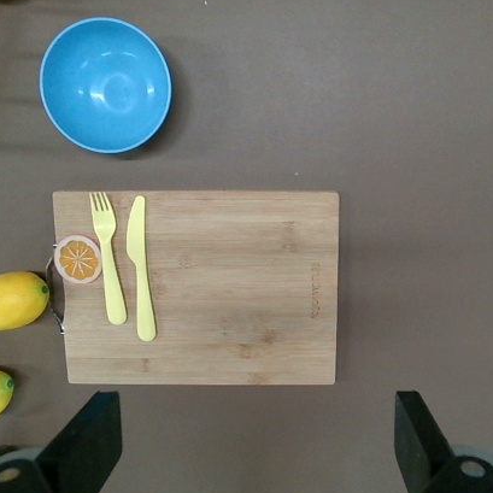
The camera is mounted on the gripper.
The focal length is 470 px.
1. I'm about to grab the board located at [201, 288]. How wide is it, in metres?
0.238 metres.
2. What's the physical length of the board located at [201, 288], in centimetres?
34.1 centimetres.
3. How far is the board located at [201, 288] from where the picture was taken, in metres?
0.552 metres.
